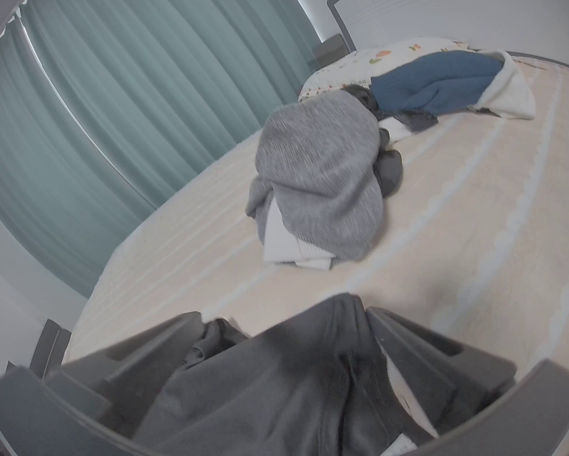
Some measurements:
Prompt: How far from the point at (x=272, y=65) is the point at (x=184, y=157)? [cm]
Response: About 87.9 centimetres.

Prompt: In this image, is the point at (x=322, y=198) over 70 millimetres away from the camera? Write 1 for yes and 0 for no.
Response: 1

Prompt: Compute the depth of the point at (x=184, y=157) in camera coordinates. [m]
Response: About 1.150 metres.

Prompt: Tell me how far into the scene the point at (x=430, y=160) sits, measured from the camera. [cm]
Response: About 19.9 centimetres.

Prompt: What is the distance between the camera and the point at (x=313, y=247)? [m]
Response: About 0.171 metres.

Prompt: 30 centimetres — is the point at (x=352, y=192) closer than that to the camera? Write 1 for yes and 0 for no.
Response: 1

